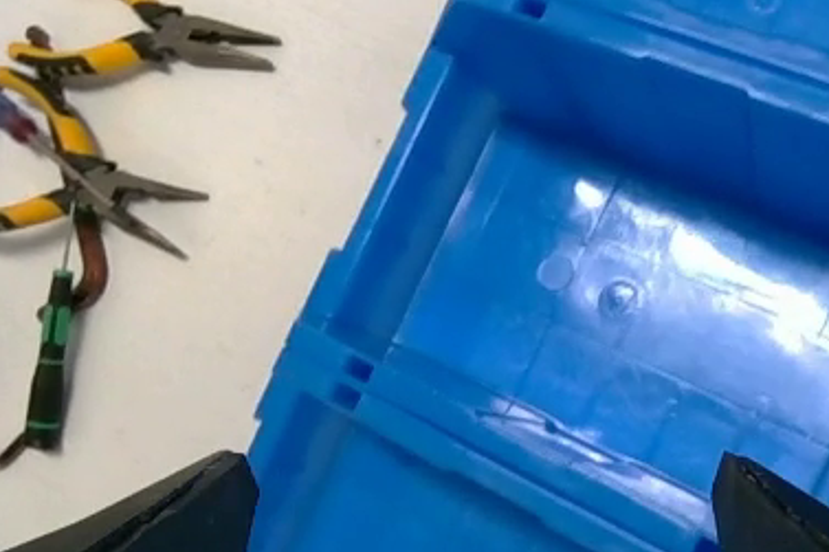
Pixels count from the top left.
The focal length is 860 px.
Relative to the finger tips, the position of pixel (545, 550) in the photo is lower.
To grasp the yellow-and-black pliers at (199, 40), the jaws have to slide left.
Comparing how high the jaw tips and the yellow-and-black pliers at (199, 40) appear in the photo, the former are lower.
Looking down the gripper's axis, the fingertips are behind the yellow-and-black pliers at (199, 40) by 357 mm.
